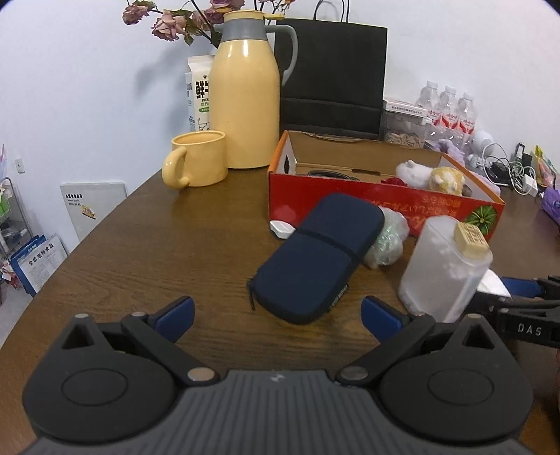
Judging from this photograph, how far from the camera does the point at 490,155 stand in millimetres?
576

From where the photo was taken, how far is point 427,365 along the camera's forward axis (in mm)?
56

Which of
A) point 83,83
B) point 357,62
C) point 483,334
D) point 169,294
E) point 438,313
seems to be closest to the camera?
point 483,334

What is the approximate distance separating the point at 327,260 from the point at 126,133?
0.84 m

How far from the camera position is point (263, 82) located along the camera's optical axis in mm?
408

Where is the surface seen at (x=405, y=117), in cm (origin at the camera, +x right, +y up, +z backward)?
(28.4, 26.0, -49.2)

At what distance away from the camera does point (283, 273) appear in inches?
8.46

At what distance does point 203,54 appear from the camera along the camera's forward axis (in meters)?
0.58

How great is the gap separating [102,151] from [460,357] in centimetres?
105.9

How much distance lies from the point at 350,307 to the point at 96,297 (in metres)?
0.25

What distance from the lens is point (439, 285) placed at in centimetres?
17.3

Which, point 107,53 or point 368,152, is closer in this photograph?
point 368,152

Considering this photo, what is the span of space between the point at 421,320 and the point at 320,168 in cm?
43.8

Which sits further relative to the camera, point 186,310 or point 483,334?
point 186,310

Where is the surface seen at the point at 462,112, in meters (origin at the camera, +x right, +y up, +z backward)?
(0.519, 0.341, -0.542)

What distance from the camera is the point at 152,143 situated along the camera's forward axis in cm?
74.4

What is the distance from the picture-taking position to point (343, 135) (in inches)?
22.23

